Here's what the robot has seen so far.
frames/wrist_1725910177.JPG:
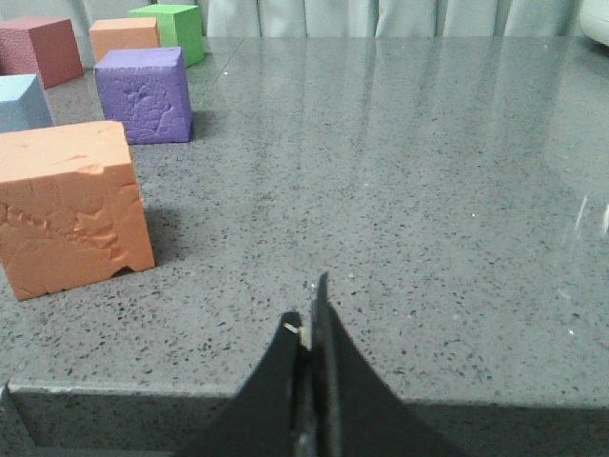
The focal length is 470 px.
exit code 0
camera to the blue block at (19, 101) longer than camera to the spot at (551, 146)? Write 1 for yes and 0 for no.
0
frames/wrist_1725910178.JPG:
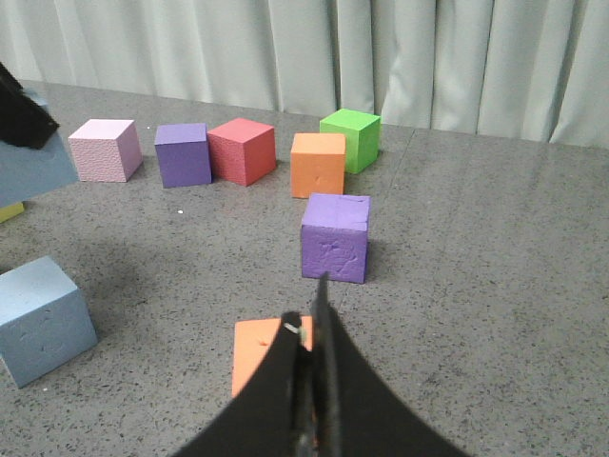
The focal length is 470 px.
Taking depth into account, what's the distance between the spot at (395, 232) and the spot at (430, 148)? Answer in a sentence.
The distance is about 0.233m.
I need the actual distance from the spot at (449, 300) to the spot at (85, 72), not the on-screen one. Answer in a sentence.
My estimate is 0.834m.
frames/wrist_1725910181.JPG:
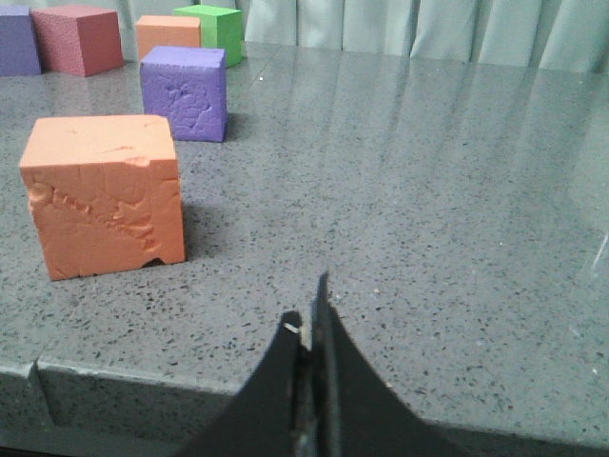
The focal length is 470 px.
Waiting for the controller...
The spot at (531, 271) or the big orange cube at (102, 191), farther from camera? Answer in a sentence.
I'd go with the spot at (531, 271).
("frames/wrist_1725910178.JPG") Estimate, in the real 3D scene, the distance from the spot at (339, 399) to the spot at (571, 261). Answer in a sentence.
It's about 0.461m.
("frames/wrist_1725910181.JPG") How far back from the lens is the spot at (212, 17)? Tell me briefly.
Maybe 0.533m.
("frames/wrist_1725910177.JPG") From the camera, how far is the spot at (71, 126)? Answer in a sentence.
The camera is 0.243m from the spot at (71, 126).
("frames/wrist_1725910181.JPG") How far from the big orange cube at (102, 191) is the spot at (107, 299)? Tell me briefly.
Around 0.049m.
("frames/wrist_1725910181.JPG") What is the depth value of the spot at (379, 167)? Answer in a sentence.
The depth is 0.360m.
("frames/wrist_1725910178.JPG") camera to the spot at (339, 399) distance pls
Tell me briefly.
0.075m from the camera.
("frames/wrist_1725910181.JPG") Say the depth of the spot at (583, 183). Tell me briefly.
0.358m, roughly.
